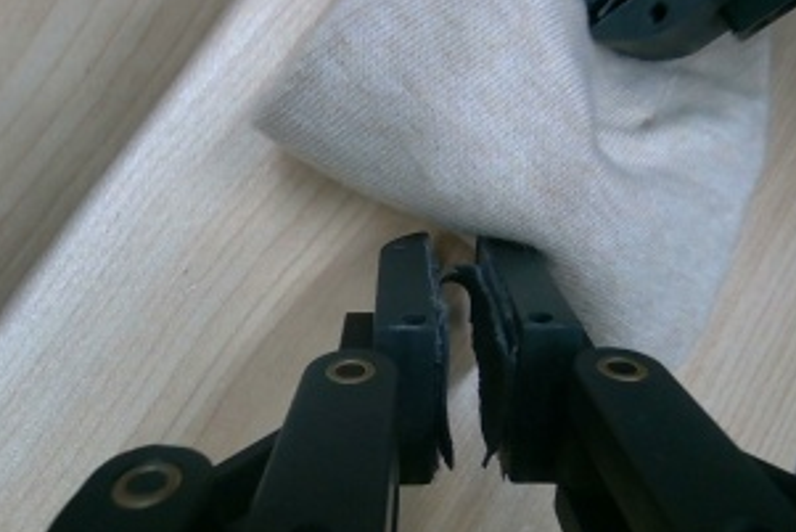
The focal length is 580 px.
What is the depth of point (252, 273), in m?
0.107
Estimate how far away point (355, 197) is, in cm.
11.2
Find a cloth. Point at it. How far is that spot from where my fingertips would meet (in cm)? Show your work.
Where the fingertips would meet: at (438, 266), depth ≈ 10.8 cm
Cloth: at (569, 149), depth ≈ 8.6 cm
Ahead = object depth − fingertip depth = 8.6 − 10.8 = -2.2 cm
Right of the fingertips ≈ 1.9 cm
Down from the fingertips ≈ -1.7 cm
Straight-line distance = √(ahead² + right² + down²) = √((-2.2)² + 1.9² + (-1.7)²) = 3.4 cm
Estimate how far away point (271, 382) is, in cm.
10.6
